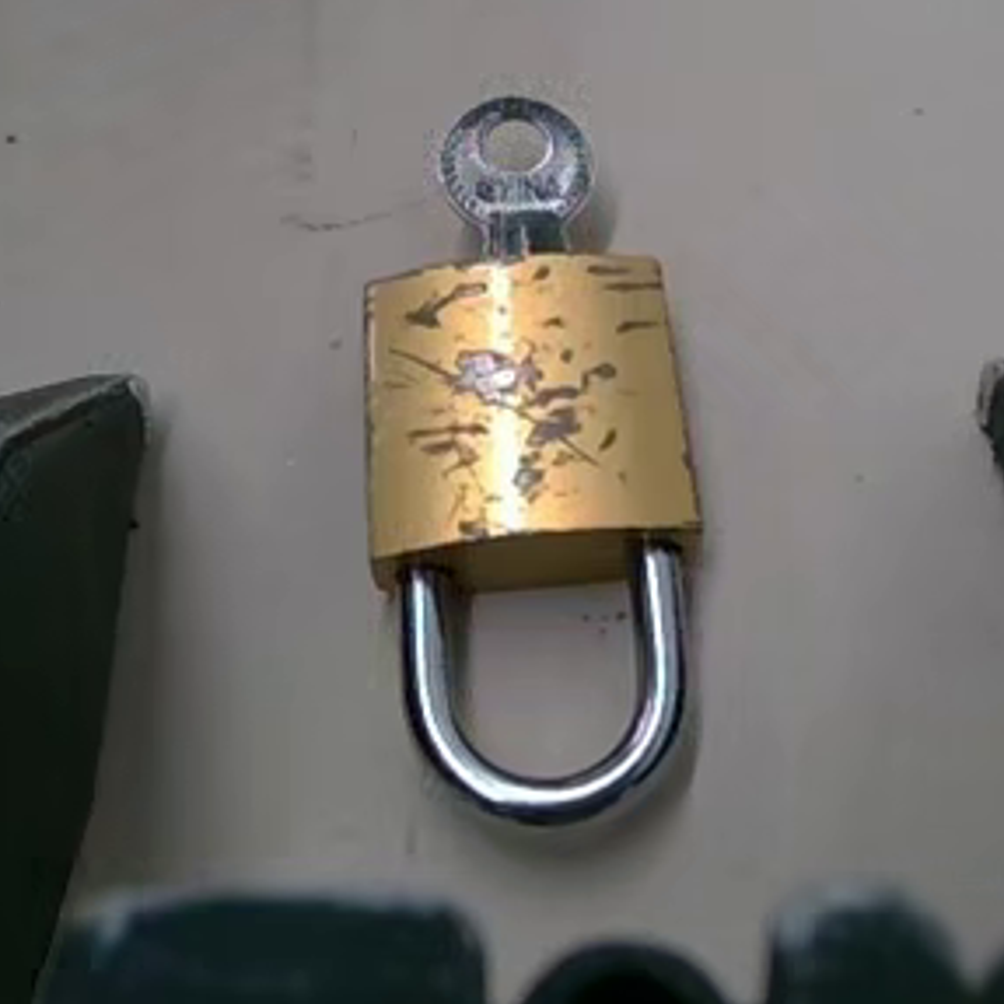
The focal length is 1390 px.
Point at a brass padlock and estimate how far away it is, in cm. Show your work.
Pixel: (529, 439)
Edge pixels: (369, 461), (687, 461)
Size in the image = 687 - 369 = 318 px
True size ~ 2.2 cm
Depth = focal length * true size / size in the image = 1390 * 2.2 / 318 = 9.6 cm
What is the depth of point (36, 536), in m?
0.077
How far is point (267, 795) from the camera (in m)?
0.094
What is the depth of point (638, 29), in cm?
12.6
